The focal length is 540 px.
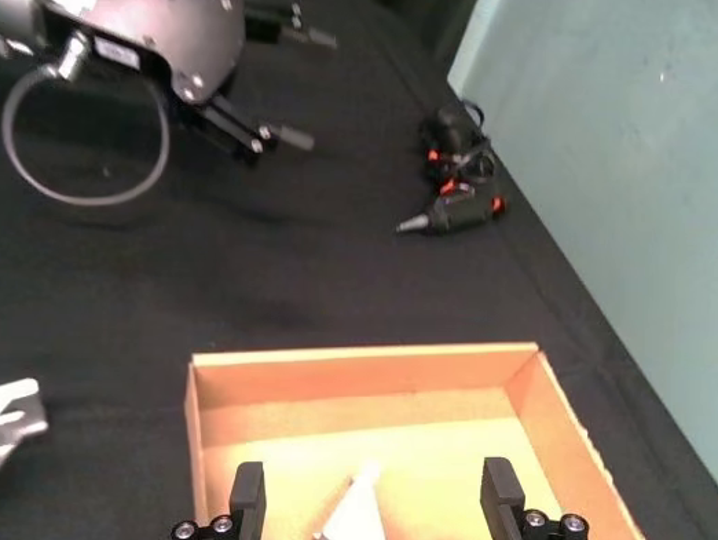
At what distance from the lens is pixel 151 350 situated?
0.282 m

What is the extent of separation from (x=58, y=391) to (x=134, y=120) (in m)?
0.230

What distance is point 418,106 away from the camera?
0.573 meters

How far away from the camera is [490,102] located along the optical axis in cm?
103.8

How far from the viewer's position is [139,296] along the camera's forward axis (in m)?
0.302

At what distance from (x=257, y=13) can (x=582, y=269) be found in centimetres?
65.3

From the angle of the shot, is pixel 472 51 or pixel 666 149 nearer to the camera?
pixel 666 149

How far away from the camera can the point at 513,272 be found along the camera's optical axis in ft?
1.427

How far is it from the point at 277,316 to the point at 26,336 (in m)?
0.134

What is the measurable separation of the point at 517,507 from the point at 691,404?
629mm

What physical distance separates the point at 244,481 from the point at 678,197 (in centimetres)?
69.8

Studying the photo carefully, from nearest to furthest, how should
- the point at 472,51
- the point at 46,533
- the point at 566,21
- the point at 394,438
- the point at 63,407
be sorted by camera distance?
the point at 46,533 < the point at 63,407 < the point at 394,438 < the point at 566,21 < the point at 472,51

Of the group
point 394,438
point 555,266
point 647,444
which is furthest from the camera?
point 555,266

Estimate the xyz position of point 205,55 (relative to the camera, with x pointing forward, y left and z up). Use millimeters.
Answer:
(283, 80, 112)

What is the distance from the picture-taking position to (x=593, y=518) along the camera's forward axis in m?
0.282

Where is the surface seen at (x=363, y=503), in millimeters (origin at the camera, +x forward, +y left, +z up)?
(239, -2, -104)

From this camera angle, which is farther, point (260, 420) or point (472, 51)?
point (472, 51)

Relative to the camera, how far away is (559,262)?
464mm

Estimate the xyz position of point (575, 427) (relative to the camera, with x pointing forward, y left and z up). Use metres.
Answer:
(0.297, -0.118, -0.086)

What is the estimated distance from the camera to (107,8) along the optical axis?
0.883 ft

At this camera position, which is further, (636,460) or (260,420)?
(636,460)

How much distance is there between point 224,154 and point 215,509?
266mm

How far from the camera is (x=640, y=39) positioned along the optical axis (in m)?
0.742
